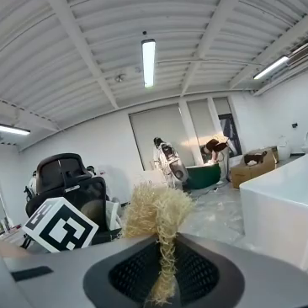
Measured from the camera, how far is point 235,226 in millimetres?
1167

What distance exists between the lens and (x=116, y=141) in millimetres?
3609

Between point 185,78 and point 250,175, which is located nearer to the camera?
point 250,175

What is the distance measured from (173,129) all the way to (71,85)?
2.808 metres

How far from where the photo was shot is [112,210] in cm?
109.7

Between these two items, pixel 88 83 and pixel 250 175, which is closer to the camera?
pixel 250 175

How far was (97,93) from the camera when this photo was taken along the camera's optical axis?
2.835 m

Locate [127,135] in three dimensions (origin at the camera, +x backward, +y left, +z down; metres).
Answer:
(-3.651, 0.756, -0.544)

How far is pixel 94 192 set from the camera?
31.85 inches

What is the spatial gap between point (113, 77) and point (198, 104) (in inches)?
104.91

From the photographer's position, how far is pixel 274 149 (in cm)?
281.9

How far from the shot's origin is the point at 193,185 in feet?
9.793

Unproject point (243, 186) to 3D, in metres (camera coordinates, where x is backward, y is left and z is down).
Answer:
(-0.956, -0.810, 0.279)

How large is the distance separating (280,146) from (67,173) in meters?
5.025

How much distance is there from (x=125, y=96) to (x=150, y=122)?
103.1cm

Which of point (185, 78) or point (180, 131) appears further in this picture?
point (180, 131)

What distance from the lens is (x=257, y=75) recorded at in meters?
2.535
